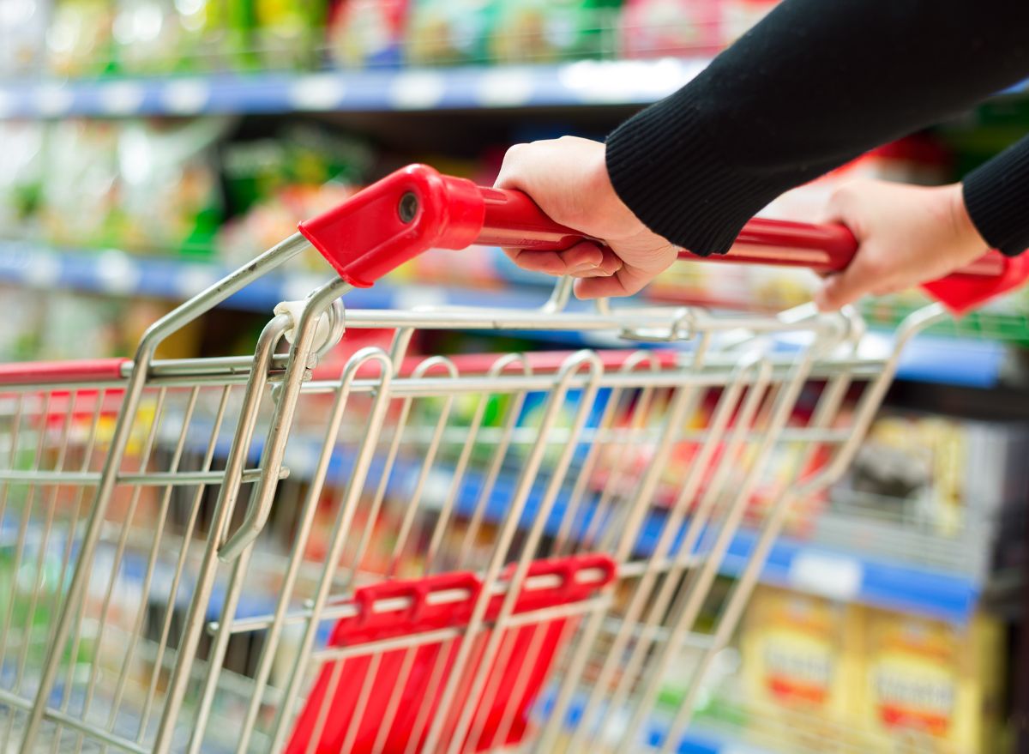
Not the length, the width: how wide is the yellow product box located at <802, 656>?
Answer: 0.17 metres
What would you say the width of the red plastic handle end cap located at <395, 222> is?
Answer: 0.06 metres
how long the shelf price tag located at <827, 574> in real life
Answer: 0.10 metres
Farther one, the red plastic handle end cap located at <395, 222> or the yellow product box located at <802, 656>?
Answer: The yellow product box
